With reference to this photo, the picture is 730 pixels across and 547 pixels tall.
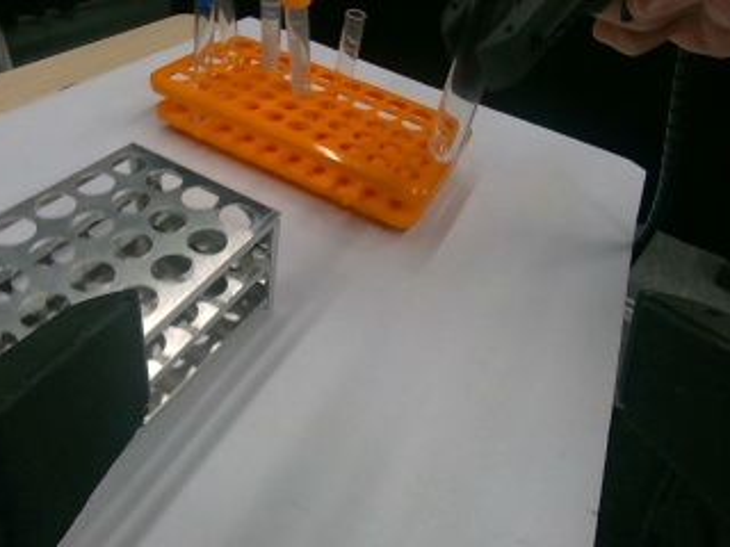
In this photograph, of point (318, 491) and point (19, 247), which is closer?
point (19, 247)

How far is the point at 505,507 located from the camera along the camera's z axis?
249 millimetres

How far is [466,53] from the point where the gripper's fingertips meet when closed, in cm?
12.5

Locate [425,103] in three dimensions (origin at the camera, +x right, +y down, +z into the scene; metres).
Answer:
(0.064, -0.182, 0.535)

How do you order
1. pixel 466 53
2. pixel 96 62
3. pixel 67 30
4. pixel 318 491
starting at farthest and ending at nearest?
pixel 67 30 > pixel 96 62 > pixel 318 491 > pixel 466 53

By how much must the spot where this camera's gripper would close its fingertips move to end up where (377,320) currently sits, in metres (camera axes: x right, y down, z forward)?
(0.004, 0.022, 0.203)

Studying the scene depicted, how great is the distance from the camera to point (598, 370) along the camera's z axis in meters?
0.325

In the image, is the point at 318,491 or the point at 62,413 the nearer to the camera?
the point at 62,413

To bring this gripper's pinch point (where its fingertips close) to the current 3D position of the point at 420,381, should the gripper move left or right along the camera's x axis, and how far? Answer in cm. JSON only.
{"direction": "right", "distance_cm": 2.9}

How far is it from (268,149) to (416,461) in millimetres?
256

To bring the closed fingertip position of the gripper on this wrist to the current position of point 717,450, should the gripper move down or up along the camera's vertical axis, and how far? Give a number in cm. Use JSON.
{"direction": "down", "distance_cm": 1.7}

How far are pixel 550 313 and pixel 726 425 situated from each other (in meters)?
0.294

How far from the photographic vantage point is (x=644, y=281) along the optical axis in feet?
4.805

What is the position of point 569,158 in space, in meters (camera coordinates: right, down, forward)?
(0.204, -0.116, 0.508)

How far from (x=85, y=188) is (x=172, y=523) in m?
0.249

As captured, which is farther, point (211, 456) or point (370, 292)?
point (370, 292)

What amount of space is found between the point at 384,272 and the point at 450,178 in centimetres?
14.1

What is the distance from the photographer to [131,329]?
0.253ft

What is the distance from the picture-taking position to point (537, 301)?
357mm

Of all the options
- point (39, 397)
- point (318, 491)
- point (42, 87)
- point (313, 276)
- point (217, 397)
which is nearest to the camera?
point (39, 397)

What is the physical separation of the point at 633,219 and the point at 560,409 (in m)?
0.236

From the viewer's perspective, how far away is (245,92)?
0.390 metres

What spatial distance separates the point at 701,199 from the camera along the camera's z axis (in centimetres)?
125.2

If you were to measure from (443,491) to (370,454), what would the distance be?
0.131 ft

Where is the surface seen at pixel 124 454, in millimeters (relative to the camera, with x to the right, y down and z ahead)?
(-114, 86, 227)

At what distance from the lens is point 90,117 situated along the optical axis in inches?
16.04

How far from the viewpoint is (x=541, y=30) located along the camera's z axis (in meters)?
0.176
